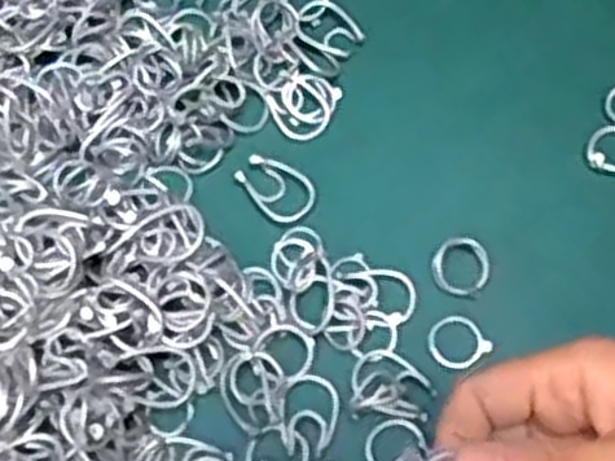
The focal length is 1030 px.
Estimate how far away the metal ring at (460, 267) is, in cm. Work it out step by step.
Endpoints: (460, 236), (460, 298)
True size ~ 2.4 cm
Size in pixels = 298 - 236 = 62 px
Depth = focal length * true size / size in pixels = 1030 * 2.4 / 62 = 39.9 cm
